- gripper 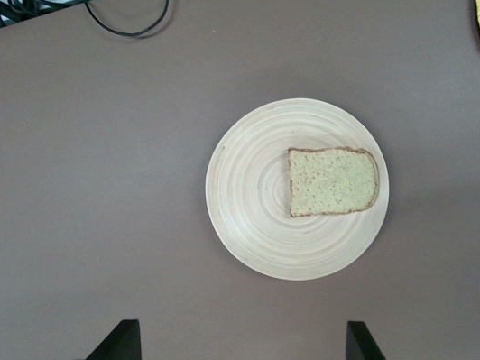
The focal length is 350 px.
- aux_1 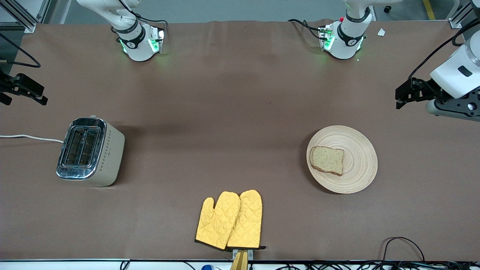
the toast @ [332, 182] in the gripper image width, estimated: 143mm
